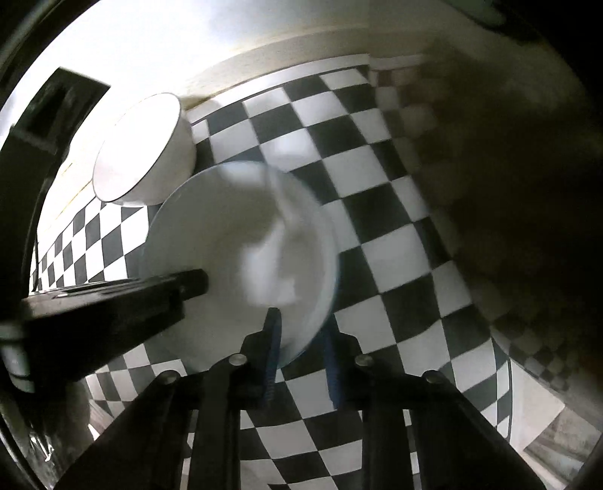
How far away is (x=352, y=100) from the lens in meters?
0.169

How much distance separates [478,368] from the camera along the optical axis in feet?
0.417

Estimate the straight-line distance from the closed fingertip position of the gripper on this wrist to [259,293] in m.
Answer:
0.034

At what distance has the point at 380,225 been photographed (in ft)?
0.501

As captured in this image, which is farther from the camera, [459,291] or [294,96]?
[294,96]

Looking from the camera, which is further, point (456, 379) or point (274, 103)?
point (274, 103)

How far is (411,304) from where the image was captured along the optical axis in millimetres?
142

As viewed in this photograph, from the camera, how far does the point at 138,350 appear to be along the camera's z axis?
16.7 centimetres

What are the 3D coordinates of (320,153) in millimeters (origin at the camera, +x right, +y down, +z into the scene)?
(16, -79, 166)

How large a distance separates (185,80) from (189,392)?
0.880 feet

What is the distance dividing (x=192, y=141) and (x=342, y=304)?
0.581 feet

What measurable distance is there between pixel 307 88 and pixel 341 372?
0.225 metres

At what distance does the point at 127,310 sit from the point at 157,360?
130mm

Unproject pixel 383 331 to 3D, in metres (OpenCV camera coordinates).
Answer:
(0.056, 0.051, 0.143)

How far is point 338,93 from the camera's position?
0.172m

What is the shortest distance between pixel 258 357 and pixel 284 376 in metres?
0.082

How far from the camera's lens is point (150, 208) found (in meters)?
0.184

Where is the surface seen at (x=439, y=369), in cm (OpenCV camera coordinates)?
(10.3, 8.4, 13.3)

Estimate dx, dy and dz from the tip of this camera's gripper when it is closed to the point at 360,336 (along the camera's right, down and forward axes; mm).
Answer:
(40, 18, 15)

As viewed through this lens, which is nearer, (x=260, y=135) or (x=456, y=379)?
(x=456, y=379)

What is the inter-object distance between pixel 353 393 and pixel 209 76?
0.924 feet

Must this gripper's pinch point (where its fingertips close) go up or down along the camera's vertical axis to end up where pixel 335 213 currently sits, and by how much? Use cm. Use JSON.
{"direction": "up", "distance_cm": 6.6}

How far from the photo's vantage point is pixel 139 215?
0.185m

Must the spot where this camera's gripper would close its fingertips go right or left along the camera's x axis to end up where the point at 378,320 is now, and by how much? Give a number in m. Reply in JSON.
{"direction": "right", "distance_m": 0.051}

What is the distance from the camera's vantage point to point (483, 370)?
0.413ft
